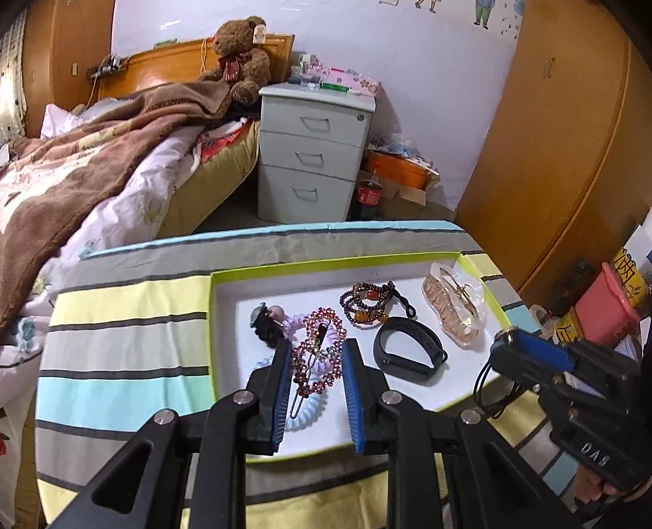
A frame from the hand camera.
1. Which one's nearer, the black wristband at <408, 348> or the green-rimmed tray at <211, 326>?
green-rimmed tray
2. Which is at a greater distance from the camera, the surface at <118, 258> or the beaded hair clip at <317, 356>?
surface at <118, 258>
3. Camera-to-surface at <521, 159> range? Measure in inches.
29.5
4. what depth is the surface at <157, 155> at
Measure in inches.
19.9
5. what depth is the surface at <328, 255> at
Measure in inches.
11.5
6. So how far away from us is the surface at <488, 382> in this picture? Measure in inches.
7.6
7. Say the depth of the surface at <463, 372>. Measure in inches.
8.3
